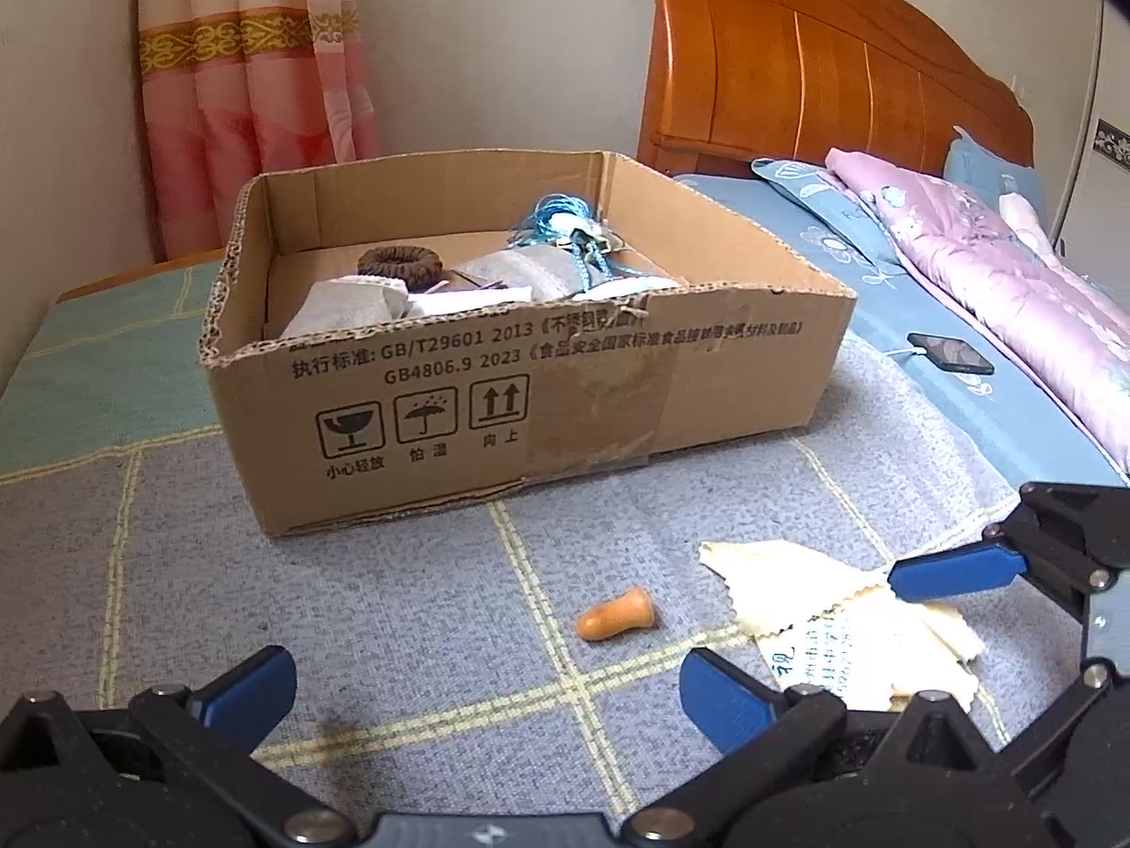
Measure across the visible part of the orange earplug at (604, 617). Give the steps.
Physical size ≈ 2.6 cm
Edges: (574, 626), (655, 604)
Apparent size = sqrt((655 - 574)^2 + (626 - 604)^2) = 84 px
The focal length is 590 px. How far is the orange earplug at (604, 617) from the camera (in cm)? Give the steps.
Distance from the camera = focal length * physical size / apparent size = 590 * 2.6 / 84 = 18.3 cm
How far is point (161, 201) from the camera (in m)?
0.609
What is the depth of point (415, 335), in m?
0.159
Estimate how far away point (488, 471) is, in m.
0.208
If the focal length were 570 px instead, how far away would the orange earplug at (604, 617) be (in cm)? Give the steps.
Distance from the camera = focal length * physical size / apparent size = 570 * 2.6 / 84 = 17.6 cm
